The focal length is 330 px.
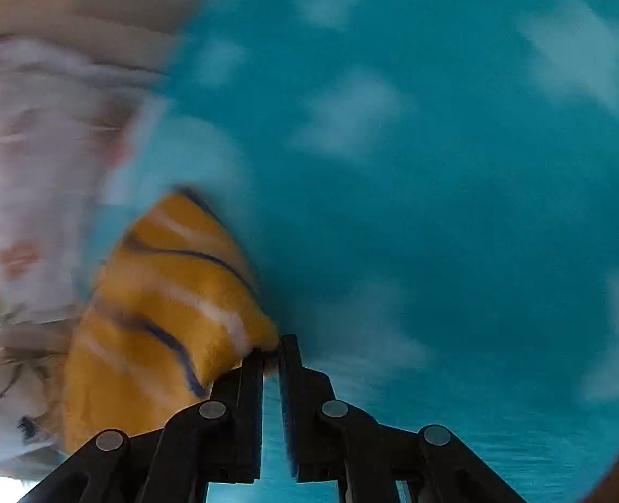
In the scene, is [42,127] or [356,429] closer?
[356,429]

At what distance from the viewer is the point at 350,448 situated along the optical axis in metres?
0.062

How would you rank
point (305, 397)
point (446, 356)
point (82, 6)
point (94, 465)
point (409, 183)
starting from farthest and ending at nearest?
point (82, 6) > point (409, 183) > point (446, 356) > point (305, 397) > point (94, 465)

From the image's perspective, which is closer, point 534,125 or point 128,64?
point 534,125

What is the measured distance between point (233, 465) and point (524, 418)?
0.305ft

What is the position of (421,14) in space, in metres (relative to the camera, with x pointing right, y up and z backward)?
(0.063, 0.123, -0.134)

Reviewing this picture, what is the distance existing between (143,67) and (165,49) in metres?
0.039

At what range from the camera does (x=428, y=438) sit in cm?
6.5

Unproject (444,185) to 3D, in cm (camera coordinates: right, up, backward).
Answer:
(5.3, 2.5, -12.0)

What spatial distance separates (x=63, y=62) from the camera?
0.877 feet

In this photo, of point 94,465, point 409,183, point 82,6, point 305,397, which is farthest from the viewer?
point 82,6

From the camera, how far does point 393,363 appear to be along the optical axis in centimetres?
12.2

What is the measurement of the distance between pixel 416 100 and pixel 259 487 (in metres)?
0.220

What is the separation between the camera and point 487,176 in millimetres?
108

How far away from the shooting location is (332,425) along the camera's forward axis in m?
0.070

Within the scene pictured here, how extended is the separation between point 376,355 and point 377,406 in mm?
21

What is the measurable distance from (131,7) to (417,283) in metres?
0.441

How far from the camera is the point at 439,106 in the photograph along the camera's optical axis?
0.125 metres

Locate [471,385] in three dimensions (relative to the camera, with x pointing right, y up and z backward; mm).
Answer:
(58, -46, -100)

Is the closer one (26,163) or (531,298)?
(531,298)

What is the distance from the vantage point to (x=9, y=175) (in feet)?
0.963

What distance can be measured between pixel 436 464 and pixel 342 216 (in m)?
0.113

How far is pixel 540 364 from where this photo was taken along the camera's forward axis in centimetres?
8.5
